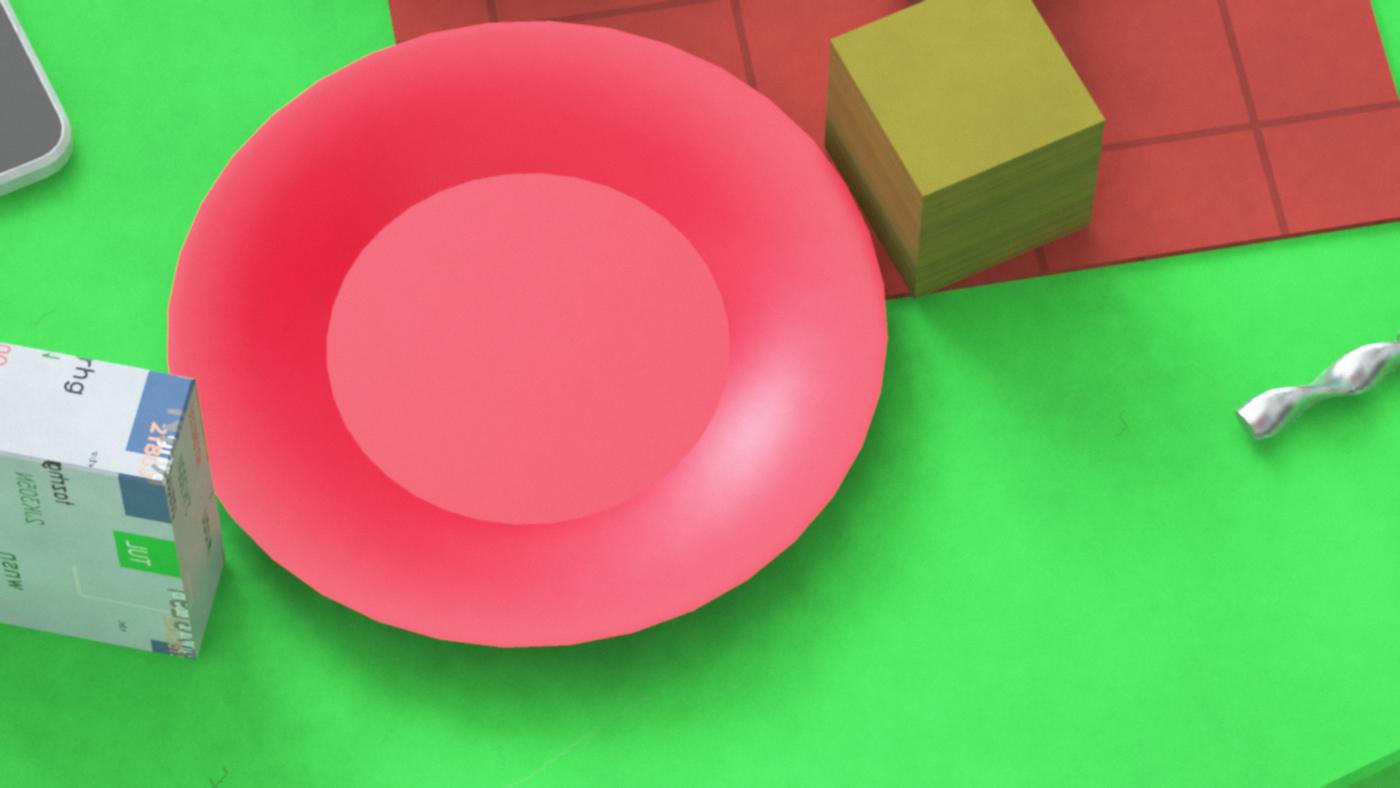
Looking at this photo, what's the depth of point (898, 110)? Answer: 117.9 centimetres
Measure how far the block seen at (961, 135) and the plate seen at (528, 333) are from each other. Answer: 11.4 centimetres
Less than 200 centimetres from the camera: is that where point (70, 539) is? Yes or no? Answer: Yes
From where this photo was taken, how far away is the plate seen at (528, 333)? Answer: 119.9 centimetres
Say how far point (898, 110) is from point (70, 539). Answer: 21.7 centimetres
